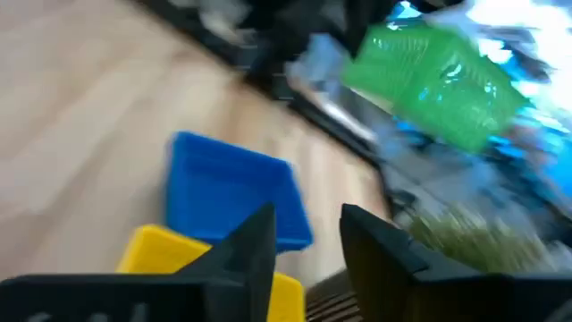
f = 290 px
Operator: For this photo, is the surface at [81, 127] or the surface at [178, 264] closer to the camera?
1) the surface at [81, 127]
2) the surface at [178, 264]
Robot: 2
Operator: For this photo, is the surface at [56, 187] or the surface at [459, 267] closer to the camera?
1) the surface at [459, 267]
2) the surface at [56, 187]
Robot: 1
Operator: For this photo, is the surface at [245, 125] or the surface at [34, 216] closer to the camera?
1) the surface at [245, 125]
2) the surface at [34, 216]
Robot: 2
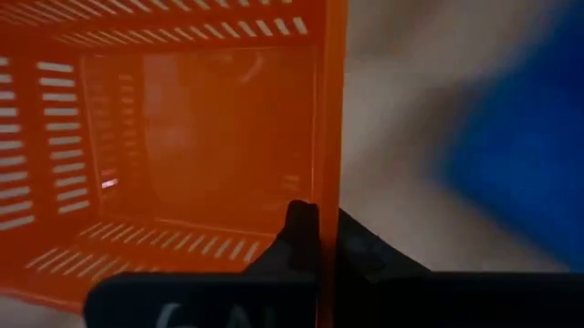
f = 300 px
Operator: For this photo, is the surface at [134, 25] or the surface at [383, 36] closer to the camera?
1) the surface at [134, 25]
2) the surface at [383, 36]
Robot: 1
